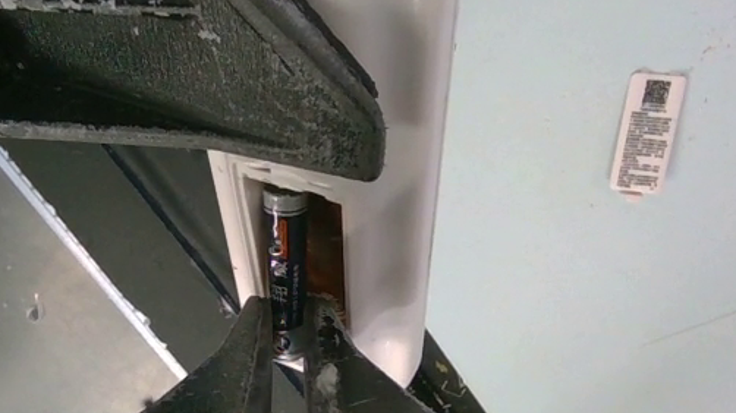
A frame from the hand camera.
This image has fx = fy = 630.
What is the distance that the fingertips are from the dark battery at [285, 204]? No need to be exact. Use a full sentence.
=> The dark battery at [285, 204] is located 0.03 m from the end effector's fingertips.
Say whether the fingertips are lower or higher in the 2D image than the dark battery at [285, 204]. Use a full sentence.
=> In the 2D image, the fingertips appear lower than the dark battery at [285, 204].
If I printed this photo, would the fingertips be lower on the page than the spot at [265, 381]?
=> No.
